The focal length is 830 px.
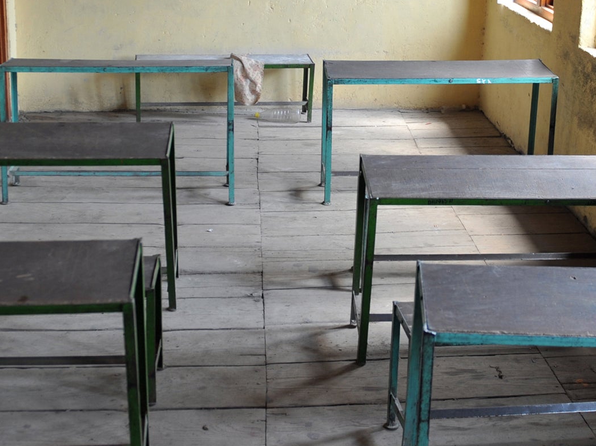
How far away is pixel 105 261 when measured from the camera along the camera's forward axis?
6.35 feet

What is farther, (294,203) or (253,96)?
(253,96)

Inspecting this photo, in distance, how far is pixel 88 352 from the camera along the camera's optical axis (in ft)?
9.02

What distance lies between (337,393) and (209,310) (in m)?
0.71

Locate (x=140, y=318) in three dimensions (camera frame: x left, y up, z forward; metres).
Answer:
(0.38, -0.23, 2.01)

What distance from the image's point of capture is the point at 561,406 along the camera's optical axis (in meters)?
2.09

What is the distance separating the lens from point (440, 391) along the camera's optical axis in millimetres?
2599

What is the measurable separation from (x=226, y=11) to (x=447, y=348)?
3552 millimetres

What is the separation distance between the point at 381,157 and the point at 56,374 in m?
1.31

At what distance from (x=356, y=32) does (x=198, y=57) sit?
113 cm

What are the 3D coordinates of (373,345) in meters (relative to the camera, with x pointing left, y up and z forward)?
(-0.26, -0.42, 2.88)

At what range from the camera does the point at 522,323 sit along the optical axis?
5.68ft

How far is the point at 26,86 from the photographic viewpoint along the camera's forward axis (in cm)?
571

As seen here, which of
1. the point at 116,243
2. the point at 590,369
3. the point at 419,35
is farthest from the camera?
the point at 419,35

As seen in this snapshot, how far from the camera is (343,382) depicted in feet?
8.66

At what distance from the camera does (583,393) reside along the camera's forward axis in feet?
8.54

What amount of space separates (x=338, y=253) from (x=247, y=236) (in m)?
0.44

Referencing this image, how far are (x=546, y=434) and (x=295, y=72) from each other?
3971 mm

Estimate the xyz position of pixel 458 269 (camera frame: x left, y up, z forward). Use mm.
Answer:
(-379, -110, 1974)

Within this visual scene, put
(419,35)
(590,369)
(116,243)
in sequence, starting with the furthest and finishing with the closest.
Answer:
(419,35)
(590,369)
(116,243)

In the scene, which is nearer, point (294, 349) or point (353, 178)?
point (294, 349)

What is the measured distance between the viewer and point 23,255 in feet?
6.41

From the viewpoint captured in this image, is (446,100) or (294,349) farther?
(446,100)
